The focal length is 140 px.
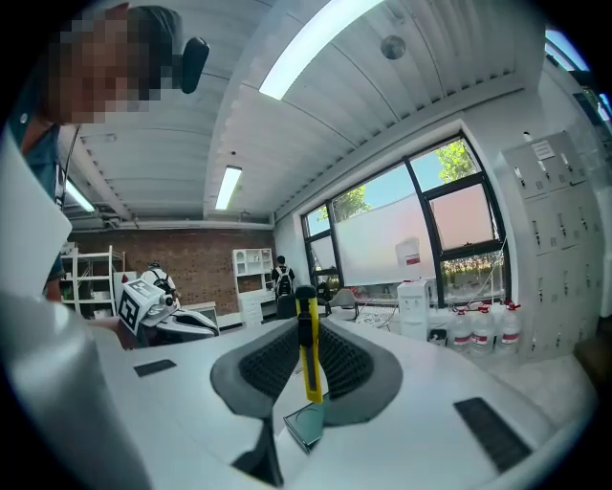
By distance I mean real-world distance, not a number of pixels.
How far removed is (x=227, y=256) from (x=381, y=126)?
4898 mm

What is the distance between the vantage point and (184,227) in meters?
3.33

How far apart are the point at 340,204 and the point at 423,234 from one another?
76.80 inches

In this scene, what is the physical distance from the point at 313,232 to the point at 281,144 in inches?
101.99

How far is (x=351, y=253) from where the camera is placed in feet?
10.58

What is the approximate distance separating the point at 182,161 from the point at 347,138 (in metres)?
2.88

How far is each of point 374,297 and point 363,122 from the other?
10.596 feet

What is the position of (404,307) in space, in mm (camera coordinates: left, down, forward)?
(-1268, 806, 1585)

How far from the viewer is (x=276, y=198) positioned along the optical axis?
3912 mm

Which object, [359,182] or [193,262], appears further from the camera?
[193,262]

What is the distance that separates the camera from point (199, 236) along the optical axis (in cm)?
374.5

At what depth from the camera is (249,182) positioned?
9.579 ft

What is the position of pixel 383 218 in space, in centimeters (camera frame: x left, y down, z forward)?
(-151.5, -52.3, 259.9)

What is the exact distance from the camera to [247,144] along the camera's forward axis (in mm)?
1922

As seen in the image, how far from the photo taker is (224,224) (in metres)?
3.98

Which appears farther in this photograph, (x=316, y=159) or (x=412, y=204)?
(x=316, y=159)

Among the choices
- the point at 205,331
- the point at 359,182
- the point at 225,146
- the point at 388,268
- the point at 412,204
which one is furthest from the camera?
the point at 359,182

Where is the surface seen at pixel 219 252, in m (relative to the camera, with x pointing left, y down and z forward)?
(2.635, 0.202, 4.017)

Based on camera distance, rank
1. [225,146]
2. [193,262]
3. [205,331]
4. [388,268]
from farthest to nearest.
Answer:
[193,262], [388,268], [225,146], [205,331]

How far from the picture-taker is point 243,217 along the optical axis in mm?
4604

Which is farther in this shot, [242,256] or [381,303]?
[242,256]

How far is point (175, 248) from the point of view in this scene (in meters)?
3.27

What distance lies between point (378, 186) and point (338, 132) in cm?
130.7
